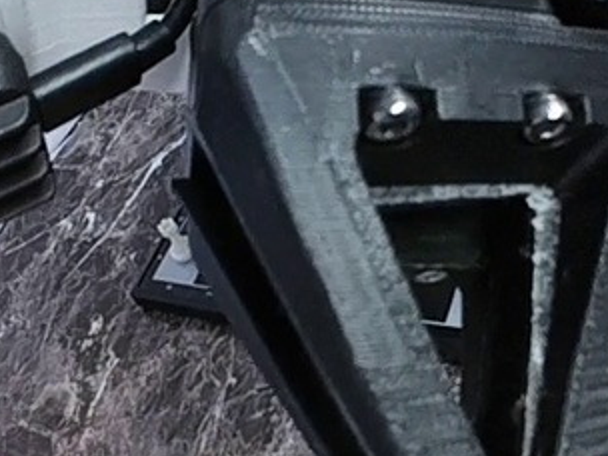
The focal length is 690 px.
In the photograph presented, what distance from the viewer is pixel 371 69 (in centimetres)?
7.6

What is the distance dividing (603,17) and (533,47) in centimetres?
1.4

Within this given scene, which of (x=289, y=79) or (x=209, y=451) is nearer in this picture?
(x=289, y=79)

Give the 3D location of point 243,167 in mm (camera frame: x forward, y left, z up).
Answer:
(79, 7, 7)

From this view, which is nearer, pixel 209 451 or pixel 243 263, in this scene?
pixel 243 263

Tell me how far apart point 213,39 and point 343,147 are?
0.064 feet

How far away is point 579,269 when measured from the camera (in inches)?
3.29

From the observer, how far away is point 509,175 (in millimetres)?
89

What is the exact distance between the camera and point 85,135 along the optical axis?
60.5 cm

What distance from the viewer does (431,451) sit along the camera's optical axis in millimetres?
73

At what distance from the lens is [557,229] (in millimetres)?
90

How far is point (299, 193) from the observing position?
0.074 metres

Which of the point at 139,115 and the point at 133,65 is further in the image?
the point at 139,115

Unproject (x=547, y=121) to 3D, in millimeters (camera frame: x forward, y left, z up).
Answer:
(81, -30, 14)

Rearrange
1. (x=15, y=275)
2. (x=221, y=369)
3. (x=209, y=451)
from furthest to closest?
(x=15, y=275) > (x=221, y=369) > (x=209, y=451)

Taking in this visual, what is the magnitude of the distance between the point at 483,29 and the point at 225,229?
2.03 inches

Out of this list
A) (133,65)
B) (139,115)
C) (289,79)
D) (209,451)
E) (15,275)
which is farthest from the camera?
(139,115)

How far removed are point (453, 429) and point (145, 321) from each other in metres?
0.379

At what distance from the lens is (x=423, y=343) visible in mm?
74

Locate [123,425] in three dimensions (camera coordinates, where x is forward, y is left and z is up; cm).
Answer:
(38.6, 10.9, -11.4)

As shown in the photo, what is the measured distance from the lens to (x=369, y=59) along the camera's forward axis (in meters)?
0.076

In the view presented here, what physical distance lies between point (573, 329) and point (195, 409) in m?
0.321
